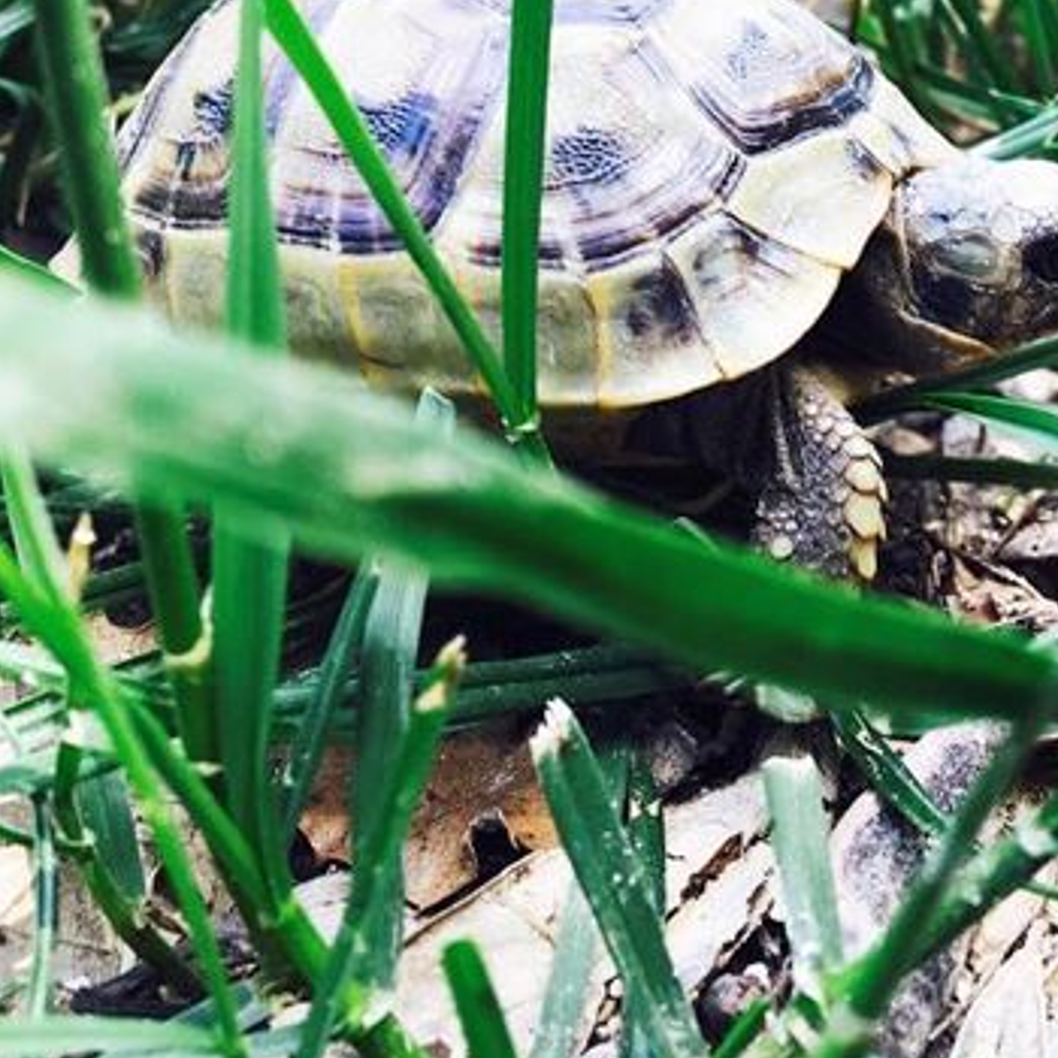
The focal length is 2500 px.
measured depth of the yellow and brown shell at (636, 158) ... 30.0 centimeters
